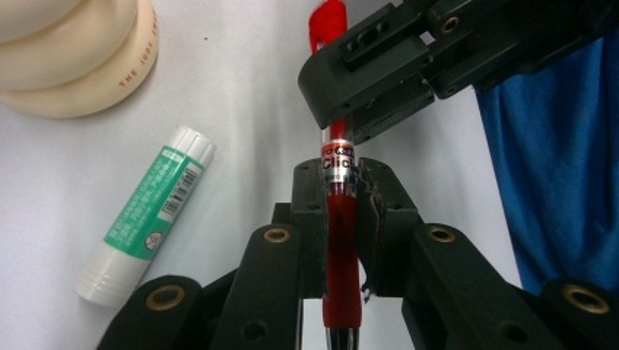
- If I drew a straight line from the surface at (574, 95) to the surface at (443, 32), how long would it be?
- About 202 millimeters, straight-line.
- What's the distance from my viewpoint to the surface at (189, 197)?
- Close to 186 millimeters.
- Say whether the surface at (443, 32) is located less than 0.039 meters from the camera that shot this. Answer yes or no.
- No
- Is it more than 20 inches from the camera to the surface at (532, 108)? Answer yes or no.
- No
